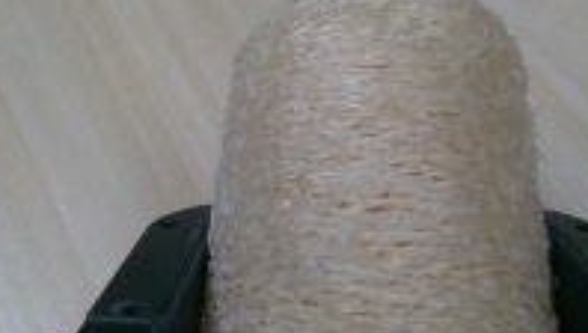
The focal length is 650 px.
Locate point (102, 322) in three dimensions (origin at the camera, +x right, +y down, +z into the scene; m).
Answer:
(-0.019, 0.015, 0.063)

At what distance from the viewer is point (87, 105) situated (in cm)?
16.2

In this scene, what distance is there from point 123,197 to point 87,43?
0.046 m

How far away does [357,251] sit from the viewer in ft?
0.205

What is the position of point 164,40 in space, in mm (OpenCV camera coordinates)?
(-33, -32, 170)

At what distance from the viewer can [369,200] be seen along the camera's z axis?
6.4cm

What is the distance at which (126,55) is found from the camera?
0.552 ft

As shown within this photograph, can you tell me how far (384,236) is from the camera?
62 millimetres

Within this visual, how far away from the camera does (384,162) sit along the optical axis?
2.55 inches

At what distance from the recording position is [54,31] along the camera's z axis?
172 mm

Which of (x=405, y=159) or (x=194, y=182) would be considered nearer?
(x=405, y=159)

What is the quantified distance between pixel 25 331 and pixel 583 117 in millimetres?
137

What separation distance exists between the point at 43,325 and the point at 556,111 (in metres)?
0.128

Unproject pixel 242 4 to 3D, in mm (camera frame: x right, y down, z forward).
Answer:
(-14, -43, 174)

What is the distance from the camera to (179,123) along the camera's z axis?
0.520 ft

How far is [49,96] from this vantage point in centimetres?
16.3

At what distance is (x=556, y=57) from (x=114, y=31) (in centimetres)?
11.4

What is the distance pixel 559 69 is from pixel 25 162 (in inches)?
5.22

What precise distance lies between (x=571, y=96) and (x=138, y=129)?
106 millimetres
